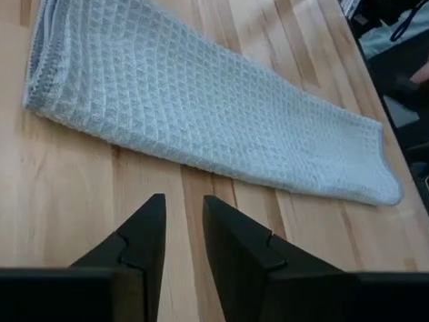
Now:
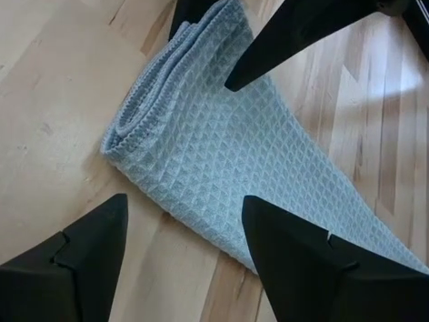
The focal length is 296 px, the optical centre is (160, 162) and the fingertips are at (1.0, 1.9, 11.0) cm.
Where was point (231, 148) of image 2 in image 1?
[148, 73]
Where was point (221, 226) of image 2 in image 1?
[166, 138]
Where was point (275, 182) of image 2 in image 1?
[202, 91]
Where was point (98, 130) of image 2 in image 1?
[16, 99]
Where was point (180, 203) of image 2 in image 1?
[119, 128]
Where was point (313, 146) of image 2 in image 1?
[223, 50]
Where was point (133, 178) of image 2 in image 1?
[64, 118]
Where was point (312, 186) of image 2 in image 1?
[237, 84]
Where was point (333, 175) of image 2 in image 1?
[251, 68]
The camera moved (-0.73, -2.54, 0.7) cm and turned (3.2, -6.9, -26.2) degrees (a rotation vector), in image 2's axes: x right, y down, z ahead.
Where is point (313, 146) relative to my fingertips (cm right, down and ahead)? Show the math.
Same point in image 1: (223, 50)
Lens distortion: small
Without the rotation = (223, 50) rotated by (-3.2, 6.9, 26.2) degrees = (300, 112)
Parallax in y = 112 − 146 = -34 px
Pixels from centre = 112 − 162 = -50 px
Depth = (focal length × move down − pixels from centre × move ahead) ÷ parallax = (296 × (-2.54) − (-50) × 0.7) ÷ (-34) = (-751.84 − (-35)) ÷ (-34) = -716.84 ÷ (-34) = 21.1 cm
Right of the camera = (x − centre x) × depth ÷ focal length = (313 − 160) × 21.1 ÷ 296 = 10.9 cm
Down from the camera = (y − centre y) × depth ÷ focal length = (146 − 162) × 21.1 ÷ 296 = -1.1 cm
Offset = (right, down, depth) − fingertips = (10.9, -1.1, 21.1) − (1.0, 1.9, 11.0) = (9.9, -3.0, 10.1) cm
Is that point where the fingertips would close? no
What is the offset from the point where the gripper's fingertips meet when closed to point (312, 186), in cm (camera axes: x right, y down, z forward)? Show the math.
Same point in image 1: (237, 84)
Lens distortion: small
Without the rotation = (237, 84) rotated by (-3.2, 6.9, 26.2) degrees = (299, 149)
Parallax in y = 149 − 186 = -37 px
Pixels from centre = 149 − 162 = -13 px
Depth = (focal length × move down − pixels from centre × move ahead) ÷ parallax = (296 × (-2.54) − (-13) × 0.7) ÷ (-37) = (-751.84 − (-9.1)) ÷ (-37) = -742.74 ÷ (-37) = 20.1 cm
Right of the camera = (x − centre x) × depth ÷ focal length = (312 − 160) × 20.1 ÷ 296 = 10.3 cm
Down from the camera = (y − centre y) × depth ÷ focal length = (186 − 162) × 20.1 ÷ 296 = 1.6 cm
Offset = (right, down, depth) − fingertips = (10.3, 1.6, 20.1) − (1.0, 1.9, 11.0) = (9.3, -0.3, 9.1) cm
Is that point where the fingertips would close? no
